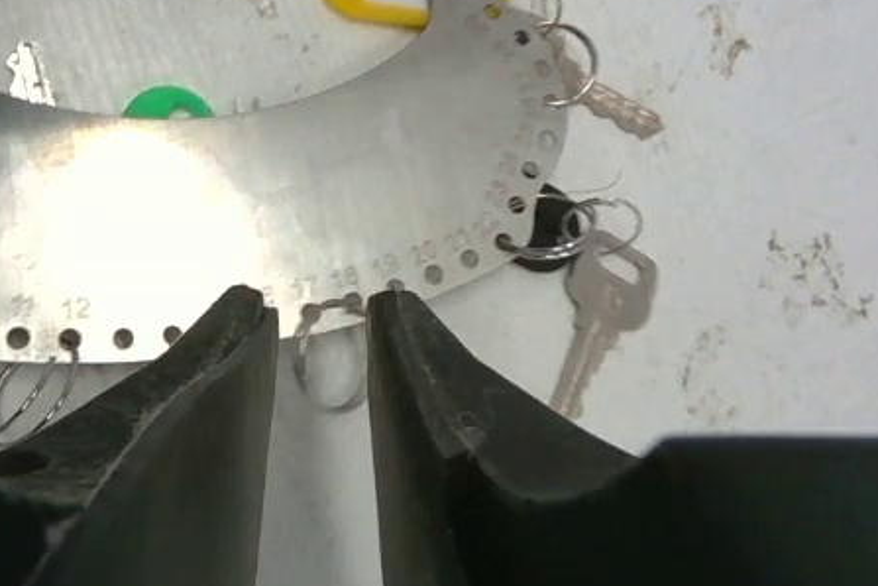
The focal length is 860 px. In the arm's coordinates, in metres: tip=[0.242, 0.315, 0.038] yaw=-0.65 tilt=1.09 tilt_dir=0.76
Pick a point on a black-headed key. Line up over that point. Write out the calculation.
Black-headed key: at (541, 217)
Where the gripper would land: (270, 322)
Offset right in the picture ~ 0.067 m
Offset up in the picture ~ 0.026 m
Picture right, in the arm's axes = (cos(yaw), sin(yaw)) = (cos(-0.65), sin(-0.65)) = (0.796, -0.605)
Picture up, in the arm's axes = (-sin(yaw), cos(yaw)) = (0.605, 0.796)
Move = offset right * picture right + offset up * picture up = 0.067 * (0.796, -0.605) + 0.026 * (0.605, 0.796) = (0.069, -0.020) m
Target = tip + move = (0.242, 0.315) + (0.069, -0.020) = (0.311, 0.295) m
Distance to move = sqrt(0.069**2 + (-0.020)**2) = 0.072 m
Lined up to begin with (within 0.02 m)? 0.072 >= 0.02, so no
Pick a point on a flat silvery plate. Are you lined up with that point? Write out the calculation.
Flat silvery plate: at (158, 197)
Where the gripper would land: (270, 322)
Offset right in the picture ~ -0.024 m
Offset up in the picture ~ 0.025 m
Picture right, in the arm's axes = (cos(yaw), sin(yaw)) = (cos(-0.65), sin(-0.65)) = (0.796, -0.605)
Picture up, in the arm's axes = (-sin(yaw), cos(yaw)) = (0.605, 0.796)
Move = offset right * picture right + offset up * picture up = -0.024 * (0.796, -0.605) + 0.025 * (0.605, 0.796) = (-0.004, 0.034) m
Target = tip + move = (0.242, 0.315) + (-0.004, 0.034) = (0.238, 0.349) m
Distance to move = sqrt((-0.004)**2 + 0.034**2) = 0.034 m
Lined up (within 0.02 m)? 0.034 >= 0.02, so no
